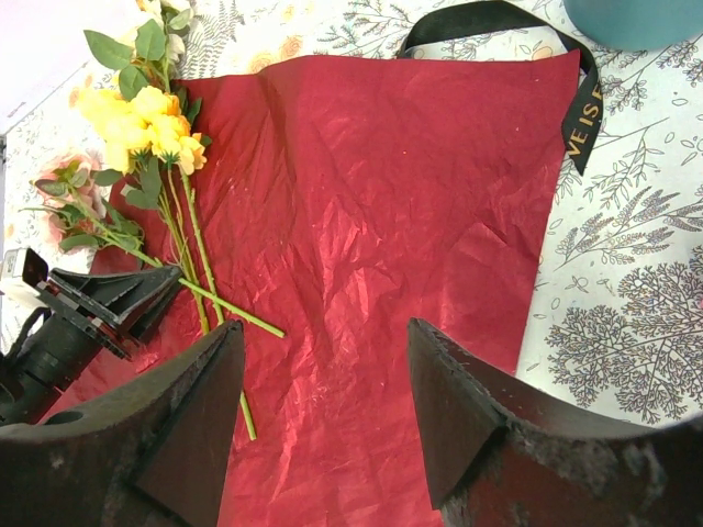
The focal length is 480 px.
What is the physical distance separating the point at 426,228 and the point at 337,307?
0.310 ft

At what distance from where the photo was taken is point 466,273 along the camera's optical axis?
0.324 m

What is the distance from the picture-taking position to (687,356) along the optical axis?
10.28 inches

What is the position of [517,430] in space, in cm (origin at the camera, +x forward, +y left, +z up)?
(6.5, -2.2, -2.3)

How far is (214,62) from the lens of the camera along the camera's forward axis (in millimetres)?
510

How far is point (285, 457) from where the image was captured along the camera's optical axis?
0.396 meters

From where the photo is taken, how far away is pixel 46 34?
0.631 meters

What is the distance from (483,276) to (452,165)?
8.2 cm

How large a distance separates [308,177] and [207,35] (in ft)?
0.863

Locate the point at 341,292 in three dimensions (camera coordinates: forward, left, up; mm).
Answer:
(375, 9, -23)

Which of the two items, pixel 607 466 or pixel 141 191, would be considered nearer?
pixel 607 466

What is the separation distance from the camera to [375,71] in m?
0.371

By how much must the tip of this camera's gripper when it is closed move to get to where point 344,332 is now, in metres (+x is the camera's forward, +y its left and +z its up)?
(0.225, -0.002, -0.034)

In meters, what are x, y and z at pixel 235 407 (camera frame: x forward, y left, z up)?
(0.131, 0.032, -0.040)

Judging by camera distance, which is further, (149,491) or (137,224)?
(137,224)

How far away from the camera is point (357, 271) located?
14.40 inches

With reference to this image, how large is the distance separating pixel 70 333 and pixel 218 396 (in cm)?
38.8

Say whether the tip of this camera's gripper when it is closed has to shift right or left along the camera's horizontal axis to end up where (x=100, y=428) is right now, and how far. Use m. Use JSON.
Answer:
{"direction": "left", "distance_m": 0.025}

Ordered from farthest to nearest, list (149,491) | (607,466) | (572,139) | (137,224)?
1. (137,224)
2. (572,139)
3. (149,491)
4. (607,466)

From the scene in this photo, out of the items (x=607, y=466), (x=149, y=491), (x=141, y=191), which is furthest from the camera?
(x=141, y=191)

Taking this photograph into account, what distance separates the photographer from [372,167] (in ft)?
1.199

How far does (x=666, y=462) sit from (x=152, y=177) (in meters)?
0.510

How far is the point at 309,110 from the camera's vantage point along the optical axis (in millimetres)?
390

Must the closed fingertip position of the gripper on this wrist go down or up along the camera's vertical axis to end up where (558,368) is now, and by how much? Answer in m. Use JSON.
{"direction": "down", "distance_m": 0.044}

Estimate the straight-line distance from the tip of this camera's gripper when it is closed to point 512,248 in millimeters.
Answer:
202

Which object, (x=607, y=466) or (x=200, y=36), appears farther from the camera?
(x=200, y=36)

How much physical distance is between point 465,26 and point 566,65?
8.2cm
